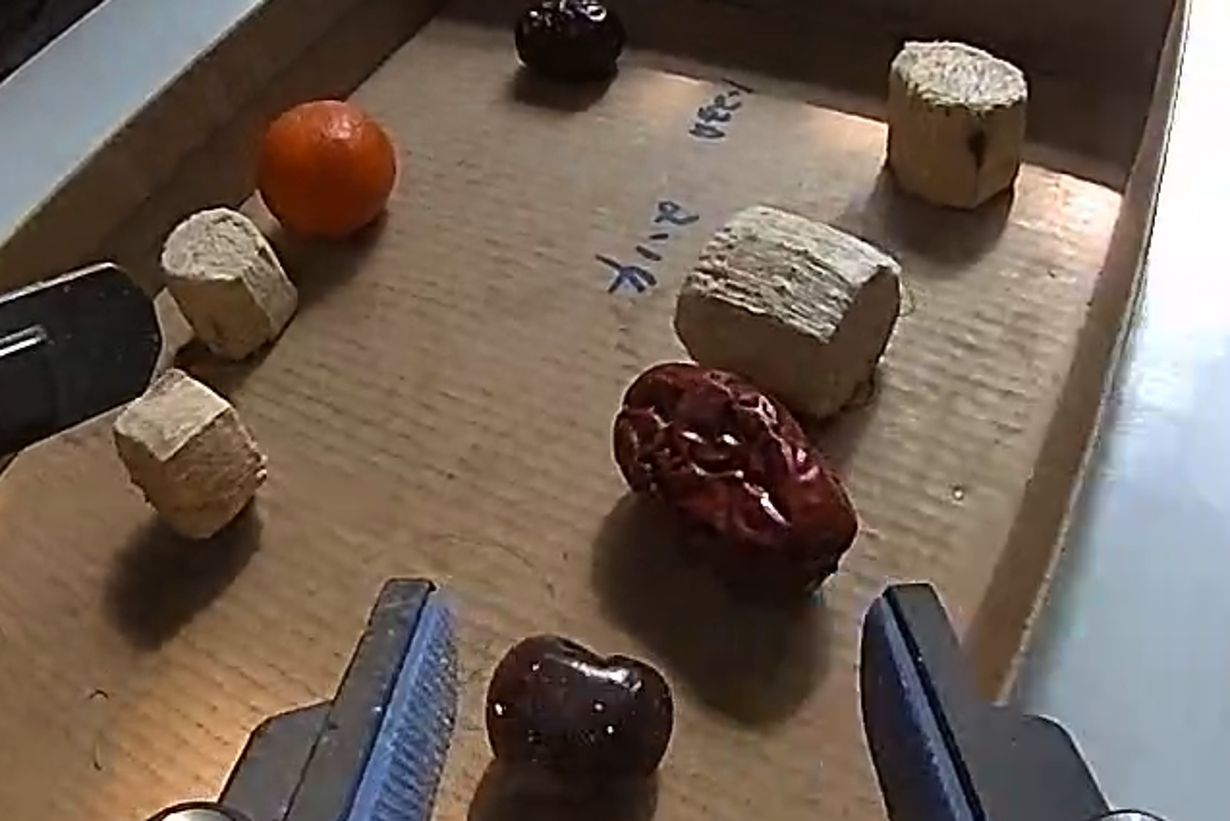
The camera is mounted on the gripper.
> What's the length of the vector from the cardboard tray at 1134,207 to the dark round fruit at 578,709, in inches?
~5.4 inches
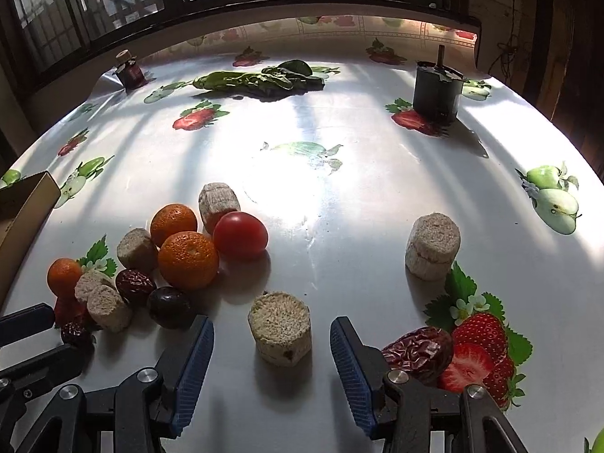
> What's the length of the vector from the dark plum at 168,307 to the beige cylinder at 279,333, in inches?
~2.4 inches
